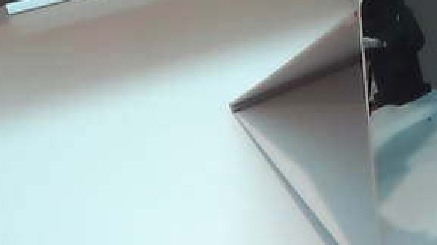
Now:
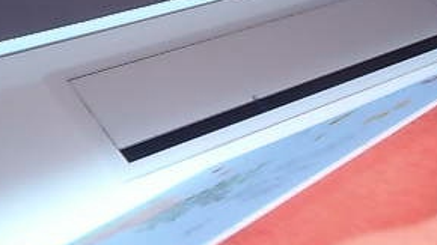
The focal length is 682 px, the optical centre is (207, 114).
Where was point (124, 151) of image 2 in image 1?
hidden
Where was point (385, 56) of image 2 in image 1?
out of view
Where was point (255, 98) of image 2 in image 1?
out of view
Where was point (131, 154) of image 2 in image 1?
hidden
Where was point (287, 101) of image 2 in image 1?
out of view
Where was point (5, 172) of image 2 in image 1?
[278, 22]
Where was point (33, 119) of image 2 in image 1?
out of view
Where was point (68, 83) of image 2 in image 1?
out of view
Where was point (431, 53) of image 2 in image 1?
out of view
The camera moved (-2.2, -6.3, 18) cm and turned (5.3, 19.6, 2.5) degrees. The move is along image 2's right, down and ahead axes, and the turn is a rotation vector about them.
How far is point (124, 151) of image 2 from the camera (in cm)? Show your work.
Match in image 1: hidden, so can't triangulate
Depth ≈ 47.0 cm
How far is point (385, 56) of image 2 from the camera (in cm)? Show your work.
Match in image 1: out of view, so can't triangulate
Depth ≈ 60.1 cm
